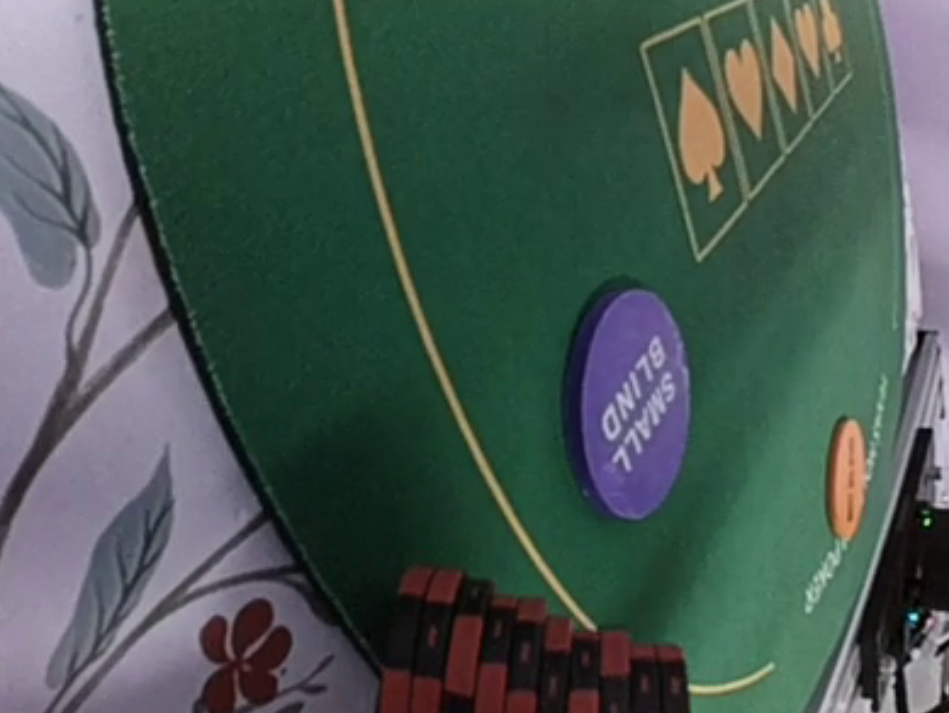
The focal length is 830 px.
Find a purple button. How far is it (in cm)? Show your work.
Position in the image: (629, 393)
Opposite edges: (629, 290), (629, 519)
Span in the image = 519 − 290 = 229 px
Physical span ≈ 4.6 cm
Distance = focal length × physical span ÷ span in the image = 830 × 4.6 ÷ 229 = 16.7 cm
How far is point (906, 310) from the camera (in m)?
0.460
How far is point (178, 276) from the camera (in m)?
0.087
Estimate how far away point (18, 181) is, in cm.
7.2
